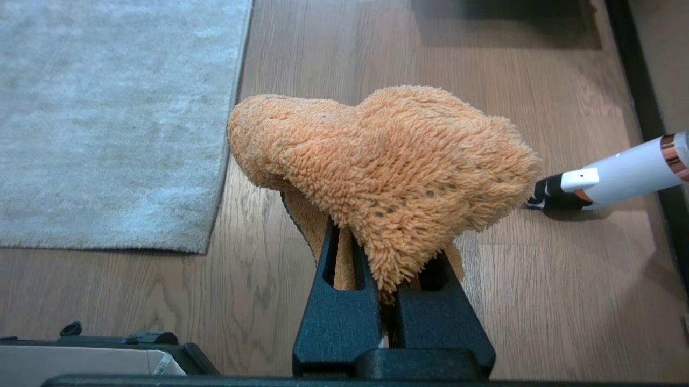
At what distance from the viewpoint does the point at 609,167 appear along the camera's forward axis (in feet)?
1.843

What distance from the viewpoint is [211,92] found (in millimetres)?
801

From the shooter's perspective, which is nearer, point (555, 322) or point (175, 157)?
point (555, 322)

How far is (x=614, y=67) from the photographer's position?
81.9 centimetres

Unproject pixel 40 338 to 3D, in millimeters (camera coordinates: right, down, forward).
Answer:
(-564, 268, 643)

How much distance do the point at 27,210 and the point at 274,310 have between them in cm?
56.4

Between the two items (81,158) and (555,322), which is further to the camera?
(81,158)

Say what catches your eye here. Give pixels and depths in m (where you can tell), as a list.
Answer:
- floor (539, 301): 0.647 m
- cloth (385, 177)

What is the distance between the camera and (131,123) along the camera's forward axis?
779 mm

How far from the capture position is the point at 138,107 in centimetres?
79.0

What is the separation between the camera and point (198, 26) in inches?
34.05

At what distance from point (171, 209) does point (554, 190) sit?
0.755 m

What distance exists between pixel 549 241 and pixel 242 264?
0.619 meters

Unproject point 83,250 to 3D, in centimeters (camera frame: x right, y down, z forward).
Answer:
(-52.1, 11.0, 69.2)

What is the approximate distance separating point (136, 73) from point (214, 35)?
0.208 m

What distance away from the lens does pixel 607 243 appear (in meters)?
0.680

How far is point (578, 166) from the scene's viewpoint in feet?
2.410

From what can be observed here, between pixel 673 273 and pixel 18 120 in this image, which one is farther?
pixel 18 120
